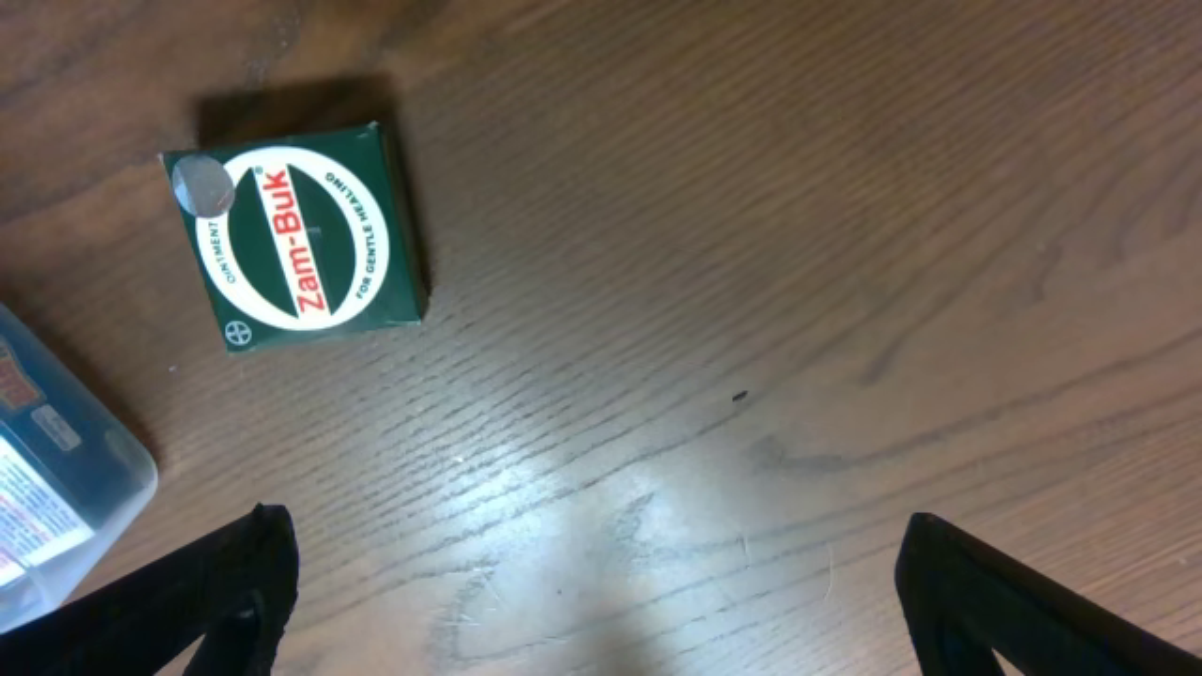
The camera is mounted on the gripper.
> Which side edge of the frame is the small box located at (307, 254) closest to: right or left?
left
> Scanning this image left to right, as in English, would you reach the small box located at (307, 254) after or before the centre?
before
